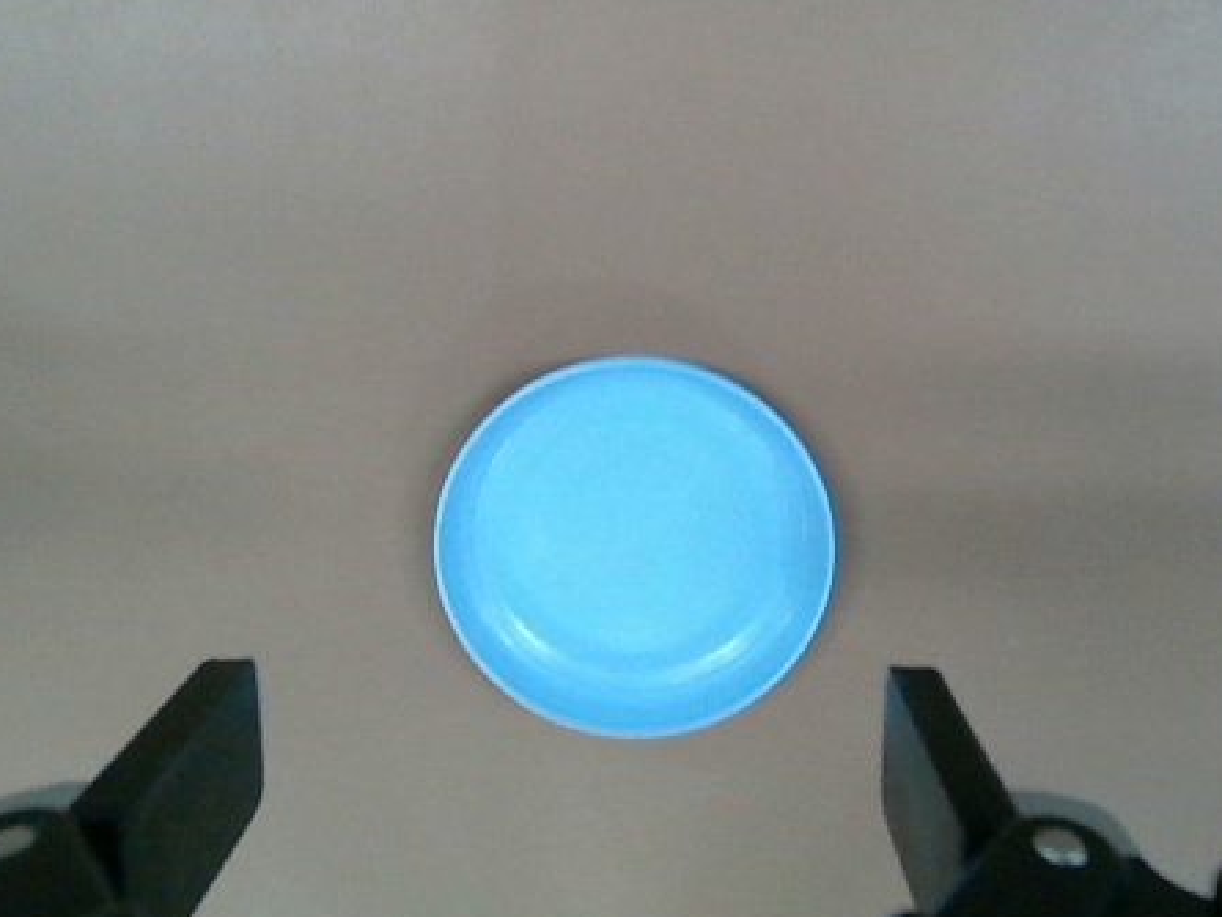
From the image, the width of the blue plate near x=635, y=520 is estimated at 7.8 in.
